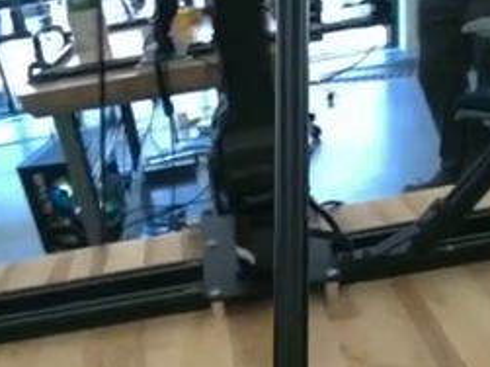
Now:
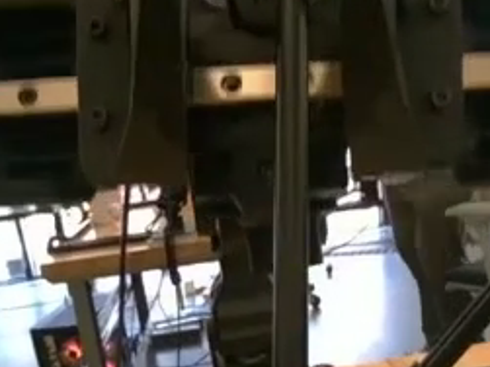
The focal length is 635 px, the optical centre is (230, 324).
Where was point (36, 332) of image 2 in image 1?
[23, 171]
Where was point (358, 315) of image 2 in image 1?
[362, 147]
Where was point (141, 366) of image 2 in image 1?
[136, 204]
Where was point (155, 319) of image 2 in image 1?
[148, 154]
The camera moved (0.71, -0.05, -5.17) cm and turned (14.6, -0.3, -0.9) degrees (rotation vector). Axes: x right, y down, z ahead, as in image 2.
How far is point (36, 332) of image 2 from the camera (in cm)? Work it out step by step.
In image 1: (23, 171)
Lens distortion: small
Without the rotation = (23, 171) rotated by (-14.6, 0.3, 0.9) degrees = (34, 333)
Parallax in x = 34 - 36 = -2 px, too small to triangulate
Depth ~ 256.4 cm
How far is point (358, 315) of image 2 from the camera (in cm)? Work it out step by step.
In image 1: (362, 147)
Lens distortion: small
Without the rotation = (362, 147) rotated by (-14.6, 0.3, 0.9) degrees = (362, 315)
Parallax in x = 362 - 358 = 4 px, too small to triangulate
Depth ~ 335.1 cm
